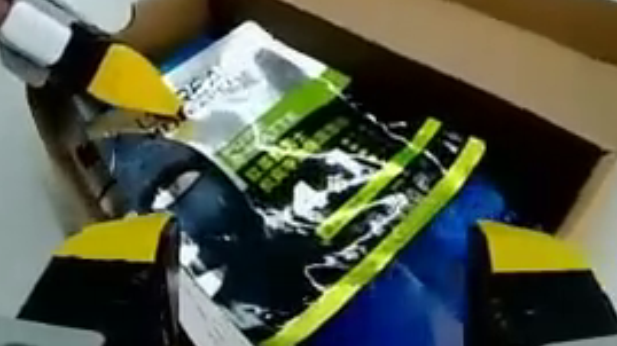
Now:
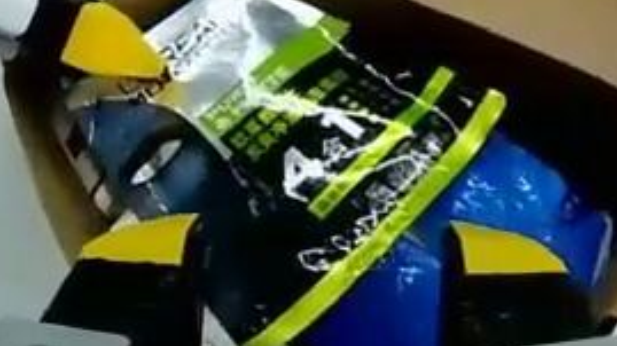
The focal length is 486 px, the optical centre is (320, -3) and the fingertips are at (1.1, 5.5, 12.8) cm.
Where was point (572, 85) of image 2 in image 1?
[526, 127]
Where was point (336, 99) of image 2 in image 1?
[338, 142]
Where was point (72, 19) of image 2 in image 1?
[100, 56]
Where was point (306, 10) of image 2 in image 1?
[311, 63]
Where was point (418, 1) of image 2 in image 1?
[399, 52]
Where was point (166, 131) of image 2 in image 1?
[183, 164]
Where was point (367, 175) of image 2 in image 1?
[366, 206]
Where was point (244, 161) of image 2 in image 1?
[258, 192]
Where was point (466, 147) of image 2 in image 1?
[451, 184]
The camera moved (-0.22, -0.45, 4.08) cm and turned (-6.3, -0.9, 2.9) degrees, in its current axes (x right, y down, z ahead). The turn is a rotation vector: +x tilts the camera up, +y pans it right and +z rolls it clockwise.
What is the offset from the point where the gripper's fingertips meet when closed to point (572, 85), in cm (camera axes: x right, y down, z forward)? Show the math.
Match in image 1: (526, 127)
Lens distortion: too large to triangulate
Depth ≈ 13.8 cm
Right of the camera ≈ 8.0 cm
Down from the camera ≈ 2.8 cm
Offset = (right, down, depth) - fingertips = (8.0, 2.8, 13.8) - (1.1, 5.5, 12.8) = (6.9, -2.7, 1.0) cm
Between the fingers? no
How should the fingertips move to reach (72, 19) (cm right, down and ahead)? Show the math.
Match in image 1: (100, 56)
Lens distortion: too large to triangulate
Depth ≈ 18.6 cm
Right of the camera ≈ -10.5 cm
Down from the camera ≈ 0.9 cm
Offset = (right, down, depth) - fingertips = (-10.5, 0.9, 18.6) - (1.1, 5.5, 12.8) = (-11.6, -4.6, 5.8) cm
Between the fingers? no
